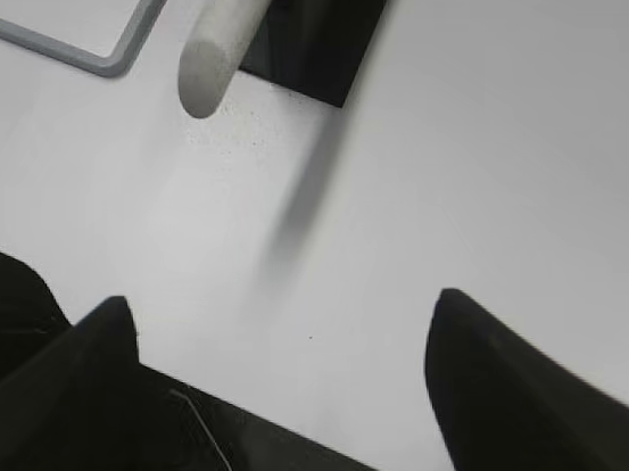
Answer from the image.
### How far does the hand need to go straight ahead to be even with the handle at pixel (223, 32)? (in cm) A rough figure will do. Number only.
8

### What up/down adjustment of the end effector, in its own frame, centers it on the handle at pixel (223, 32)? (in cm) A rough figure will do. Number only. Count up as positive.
6

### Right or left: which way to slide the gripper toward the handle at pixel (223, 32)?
left

